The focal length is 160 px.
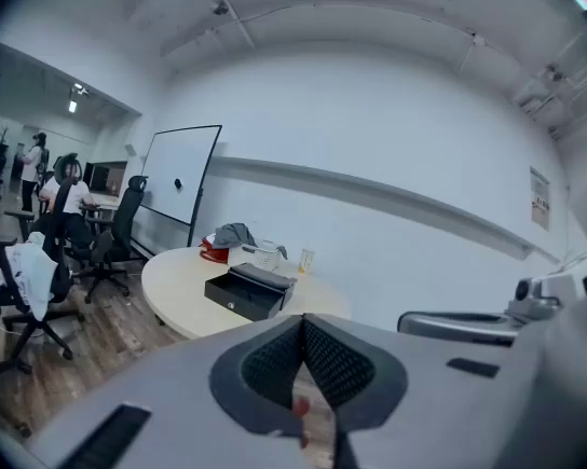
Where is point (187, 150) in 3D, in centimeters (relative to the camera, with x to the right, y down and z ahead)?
(-98.6, -77.3, 125.4)

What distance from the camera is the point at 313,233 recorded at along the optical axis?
3.977 ft

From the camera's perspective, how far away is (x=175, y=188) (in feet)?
4.173

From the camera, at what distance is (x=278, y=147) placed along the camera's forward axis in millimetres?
1158

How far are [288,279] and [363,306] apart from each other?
808 millimetres

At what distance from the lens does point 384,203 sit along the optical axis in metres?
1.071

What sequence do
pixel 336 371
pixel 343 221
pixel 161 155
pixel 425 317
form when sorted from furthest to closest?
pixel 161 155
pixel 343 221
pixel 425 317
pixel 336 371

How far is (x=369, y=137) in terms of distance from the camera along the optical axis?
0.979 meters

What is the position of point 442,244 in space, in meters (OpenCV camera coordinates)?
(1.101, 0.077, 0.943)

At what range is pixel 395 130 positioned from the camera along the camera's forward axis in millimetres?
927

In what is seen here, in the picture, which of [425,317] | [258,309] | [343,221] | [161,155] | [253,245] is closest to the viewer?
[425,317]

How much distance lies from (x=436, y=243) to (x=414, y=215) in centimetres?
27.1

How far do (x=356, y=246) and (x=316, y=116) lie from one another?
1.034 meters

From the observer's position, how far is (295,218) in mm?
1251

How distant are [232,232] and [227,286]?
1.000 ft

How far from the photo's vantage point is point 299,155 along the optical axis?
1113 millimetres

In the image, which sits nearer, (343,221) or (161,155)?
(343,221)

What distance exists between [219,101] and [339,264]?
1.991m

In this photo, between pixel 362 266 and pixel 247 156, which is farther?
pixel 247 156

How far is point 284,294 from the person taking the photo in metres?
0.530

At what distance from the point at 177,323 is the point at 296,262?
0.973 meters

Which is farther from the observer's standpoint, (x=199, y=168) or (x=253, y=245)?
(x=199, y=168)

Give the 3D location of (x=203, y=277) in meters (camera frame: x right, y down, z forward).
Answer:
(-0.367, 0.177, 0.608)
